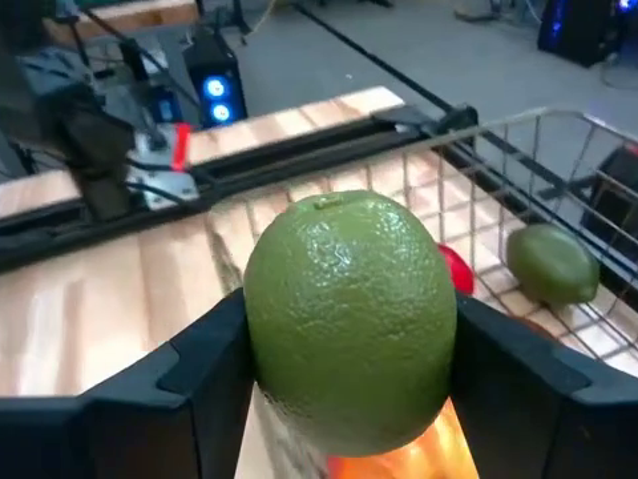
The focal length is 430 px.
How far into the scene is the surface at (93, 159), counting from the camera?
384 millimeters
farther from camera: the surface at (557, 55) or the surface at (468, 101)?
the surface at (557, 55)
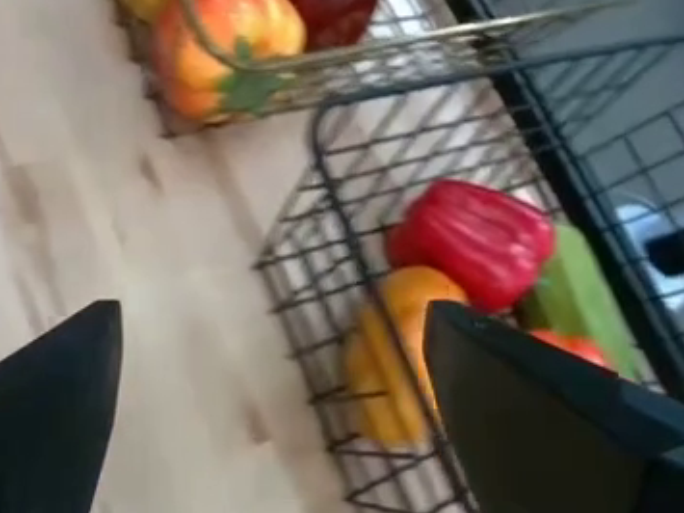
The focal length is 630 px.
How far into the scene is the surface at (126, 373), counting from the camera?
291 millimeters
farther from camera: the surface at (191, 161) or the surface at (578, 419)?
the surface at (191, 161)
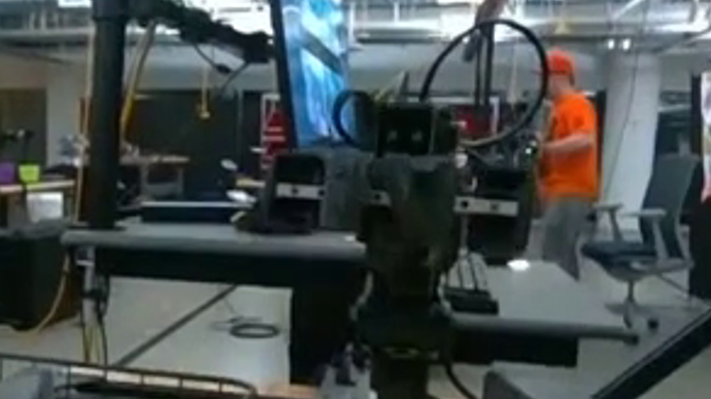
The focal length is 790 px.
How far into the scene is the surface at (641, 139), counting from the camera?
5654 millimeters
farther from camera: the surface at (176, 346) or the surface at (49, 190)?
the surface at (49, 190)
